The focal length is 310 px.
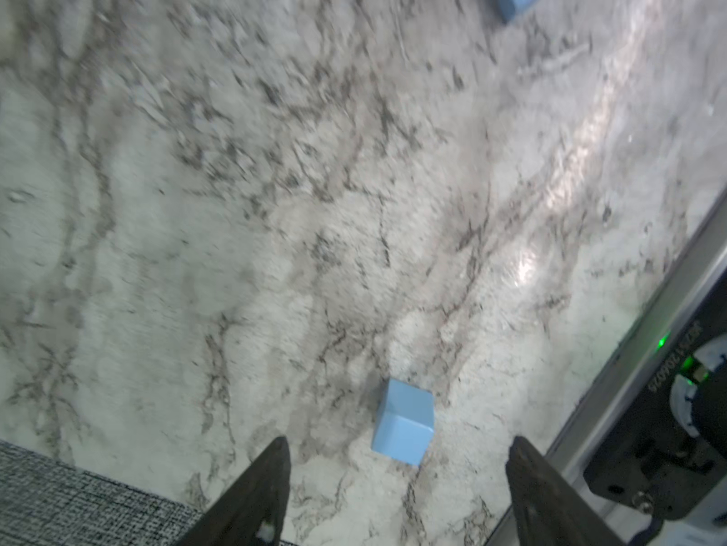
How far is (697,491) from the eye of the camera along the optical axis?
155 mm

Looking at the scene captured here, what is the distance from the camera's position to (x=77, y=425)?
0.26 m

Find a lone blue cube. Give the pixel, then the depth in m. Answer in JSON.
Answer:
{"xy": [404, 427], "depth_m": 0.172}

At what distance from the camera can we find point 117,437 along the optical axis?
253 millimetres

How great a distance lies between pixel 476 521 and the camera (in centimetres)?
22.3

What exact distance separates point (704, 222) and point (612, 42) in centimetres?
9.5

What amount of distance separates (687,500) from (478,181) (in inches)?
8.39

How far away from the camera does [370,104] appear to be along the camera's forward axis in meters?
0.15

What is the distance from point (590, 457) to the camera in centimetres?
18.3

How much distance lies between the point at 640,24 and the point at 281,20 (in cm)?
15.7

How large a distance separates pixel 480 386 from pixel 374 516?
13.8cm

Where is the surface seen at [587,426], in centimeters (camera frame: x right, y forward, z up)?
(14.3, 18.0, -9.2)

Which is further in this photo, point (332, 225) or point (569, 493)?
point (332, 225)

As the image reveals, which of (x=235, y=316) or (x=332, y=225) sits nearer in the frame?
(x=332, y=225)

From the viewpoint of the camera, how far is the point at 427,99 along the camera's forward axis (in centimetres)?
14.4

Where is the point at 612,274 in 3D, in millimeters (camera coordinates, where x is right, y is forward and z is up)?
(135, 152, -1)

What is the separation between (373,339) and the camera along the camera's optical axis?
0.620 feet

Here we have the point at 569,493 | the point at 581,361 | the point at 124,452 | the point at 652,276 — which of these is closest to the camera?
the point at 569,493
